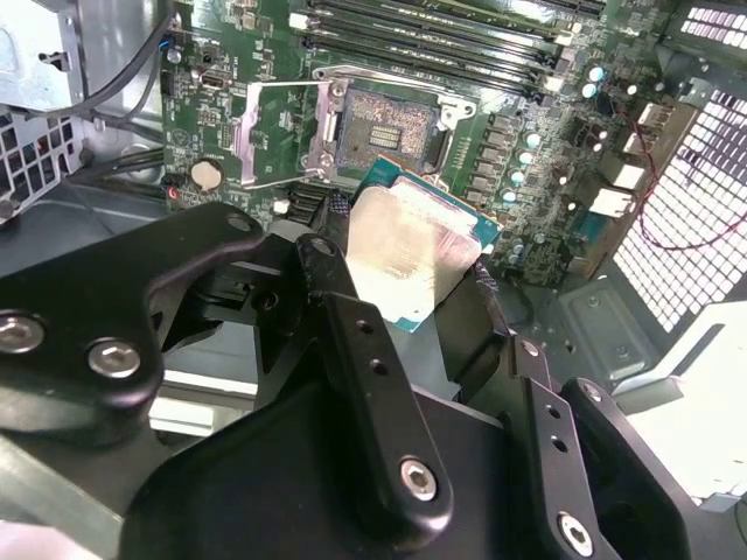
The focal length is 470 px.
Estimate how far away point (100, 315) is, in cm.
6.5
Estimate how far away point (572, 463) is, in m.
0.080
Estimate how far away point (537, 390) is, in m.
0.097
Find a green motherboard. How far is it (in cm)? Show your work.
Pixel: (496, 98)
Opposite edges: (166, 143), (620, 143)
Size in the image = 620 - 166 = 454 px
True size ≈ 29.6 cm
Depth = focal length · true size / size in the image = 470 · 29.6 / 454 = 30.6 cm
